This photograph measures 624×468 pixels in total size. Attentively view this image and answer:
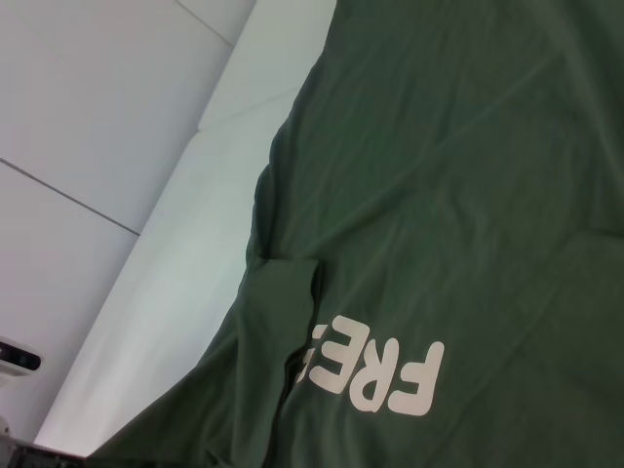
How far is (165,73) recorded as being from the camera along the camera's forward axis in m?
1.037

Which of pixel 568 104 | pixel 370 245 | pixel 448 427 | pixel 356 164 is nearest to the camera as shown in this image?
pixel 448 427

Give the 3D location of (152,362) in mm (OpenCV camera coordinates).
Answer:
(-192, 147, 690)

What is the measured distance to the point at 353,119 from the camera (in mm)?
605

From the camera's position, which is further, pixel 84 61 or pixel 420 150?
pixel 84 61

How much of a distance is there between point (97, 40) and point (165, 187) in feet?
0.849

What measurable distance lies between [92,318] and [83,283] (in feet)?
0.191

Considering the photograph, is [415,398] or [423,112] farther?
[423,112]

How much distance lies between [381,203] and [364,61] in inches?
9.13

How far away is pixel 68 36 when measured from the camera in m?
0.944

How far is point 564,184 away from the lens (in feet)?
1.166

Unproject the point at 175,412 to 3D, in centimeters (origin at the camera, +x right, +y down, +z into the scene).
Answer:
(-12.7, 15.8, 52.9)

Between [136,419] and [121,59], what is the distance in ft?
2.201

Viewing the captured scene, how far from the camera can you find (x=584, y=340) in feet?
0.965

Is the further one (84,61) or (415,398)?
(84,61)

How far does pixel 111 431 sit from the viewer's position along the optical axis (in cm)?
67.8

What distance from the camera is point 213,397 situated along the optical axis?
0.524 m

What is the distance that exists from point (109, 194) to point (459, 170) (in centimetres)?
70.4

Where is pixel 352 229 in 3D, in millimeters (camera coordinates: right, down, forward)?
(30, -5, 504)

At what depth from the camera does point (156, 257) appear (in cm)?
86.0

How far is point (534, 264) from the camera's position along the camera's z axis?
0.340 meters

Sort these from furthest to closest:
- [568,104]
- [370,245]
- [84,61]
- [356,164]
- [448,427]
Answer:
[84,61] > [356,164] > [370,245] > [568,104] > [448,427]

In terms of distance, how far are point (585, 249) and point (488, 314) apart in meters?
0.066
